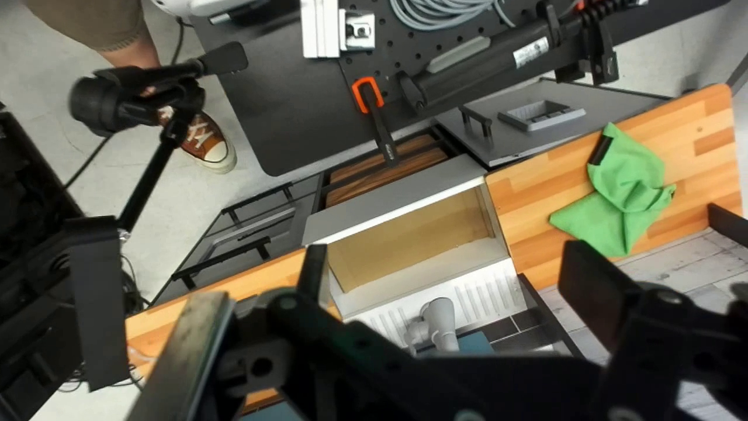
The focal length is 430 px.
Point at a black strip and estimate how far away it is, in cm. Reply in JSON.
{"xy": [606, 141], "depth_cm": 71.5}
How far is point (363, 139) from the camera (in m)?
0.554
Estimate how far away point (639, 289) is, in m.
0.126
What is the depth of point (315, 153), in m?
0.562
